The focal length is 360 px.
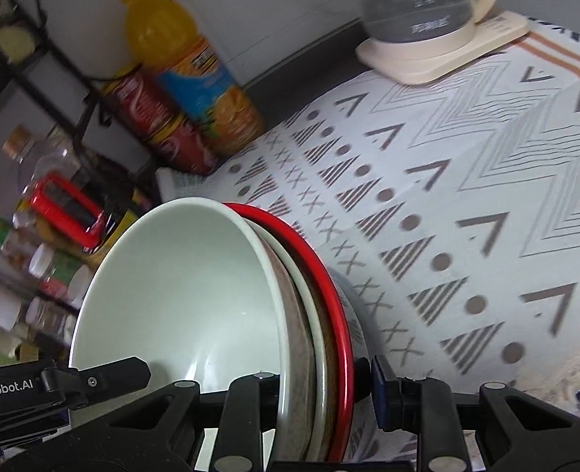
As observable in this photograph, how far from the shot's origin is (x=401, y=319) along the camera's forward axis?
253mm

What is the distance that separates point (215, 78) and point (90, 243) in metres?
0.24

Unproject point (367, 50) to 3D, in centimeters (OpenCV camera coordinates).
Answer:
(9.9, -26.1, 45.5)

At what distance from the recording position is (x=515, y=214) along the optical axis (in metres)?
0.25

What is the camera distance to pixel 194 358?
7.51 inches

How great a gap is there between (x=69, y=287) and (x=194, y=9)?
39.3 cm

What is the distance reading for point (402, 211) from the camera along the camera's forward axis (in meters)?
0.30

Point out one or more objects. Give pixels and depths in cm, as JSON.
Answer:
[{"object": "orange juice bottle", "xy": [194, 72], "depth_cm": 39.1}, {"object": "patterned cloth", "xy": [502, 194], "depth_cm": 26.6}]

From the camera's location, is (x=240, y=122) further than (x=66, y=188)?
Yes

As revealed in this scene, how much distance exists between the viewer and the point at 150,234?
0.563ft

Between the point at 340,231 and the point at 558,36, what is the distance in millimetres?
412

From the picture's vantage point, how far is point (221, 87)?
1.383 feet

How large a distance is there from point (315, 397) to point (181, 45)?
0.41 meters

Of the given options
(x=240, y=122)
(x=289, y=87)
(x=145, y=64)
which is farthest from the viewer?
(x=289, y=87)

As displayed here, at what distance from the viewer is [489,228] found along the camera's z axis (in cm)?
25.7

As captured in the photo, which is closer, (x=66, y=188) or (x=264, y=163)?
(x=66, y=188)

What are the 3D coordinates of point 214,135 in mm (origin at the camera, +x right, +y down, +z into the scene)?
(-102, -133, 461)

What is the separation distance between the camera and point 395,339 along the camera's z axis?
24.6 centimetres
